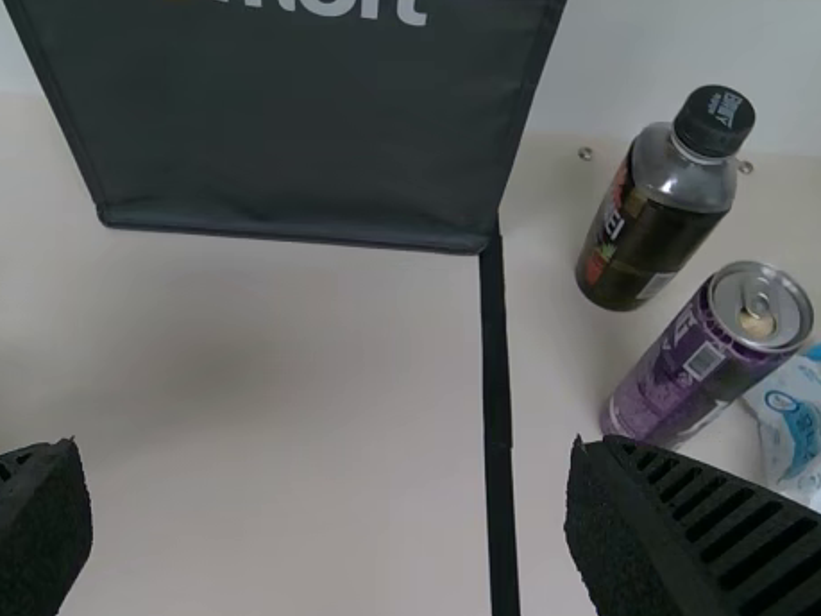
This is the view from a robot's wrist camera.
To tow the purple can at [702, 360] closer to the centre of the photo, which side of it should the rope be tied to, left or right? left
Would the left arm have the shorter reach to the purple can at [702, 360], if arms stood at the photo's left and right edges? no
